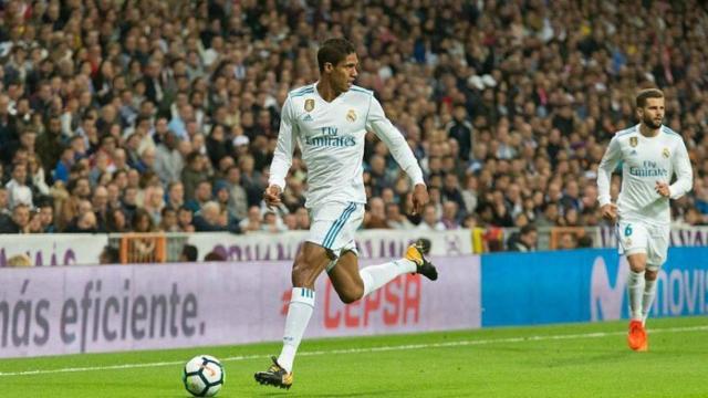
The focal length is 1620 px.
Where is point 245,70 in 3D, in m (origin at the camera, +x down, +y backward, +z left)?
(-1.88, -23.56, 1.59)

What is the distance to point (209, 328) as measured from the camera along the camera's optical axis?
17.8 metres

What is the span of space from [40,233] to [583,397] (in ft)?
27.3

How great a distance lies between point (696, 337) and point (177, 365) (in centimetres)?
632

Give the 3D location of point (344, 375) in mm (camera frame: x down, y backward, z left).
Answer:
(1444, -13227, 77)

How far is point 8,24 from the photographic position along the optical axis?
69.5 feet

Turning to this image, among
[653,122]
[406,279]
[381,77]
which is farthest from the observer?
[381,77]

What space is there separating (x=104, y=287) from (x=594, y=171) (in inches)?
482

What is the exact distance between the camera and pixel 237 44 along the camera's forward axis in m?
23.8

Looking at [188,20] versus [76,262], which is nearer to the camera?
[76,262]

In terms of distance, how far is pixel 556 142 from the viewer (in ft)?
89.6

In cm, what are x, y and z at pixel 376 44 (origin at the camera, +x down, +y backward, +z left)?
(-250, -2622, -37)

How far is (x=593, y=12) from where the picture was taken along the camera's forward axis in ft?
104

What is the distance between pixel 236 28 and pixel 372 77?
2.47 meters

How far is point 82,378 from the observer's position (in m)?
13.1

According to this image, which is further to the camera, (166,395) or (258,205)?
(258,205)

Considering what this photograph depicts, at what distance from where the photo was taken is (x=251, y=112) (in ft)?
74.3

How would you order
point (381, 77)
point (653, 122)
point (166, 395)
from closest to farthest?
1. point (166, 395)
2. point (653, 122)
3. point (381, 77)

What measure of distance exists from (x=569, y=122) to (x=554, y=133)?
108cm

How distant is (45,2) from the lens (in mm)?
21797

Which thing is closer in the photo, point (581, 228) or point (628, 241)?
point (628, 241)

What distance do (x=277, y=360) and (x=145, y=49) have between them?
11819 mm

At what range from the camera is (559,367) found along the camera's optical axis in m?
13.8
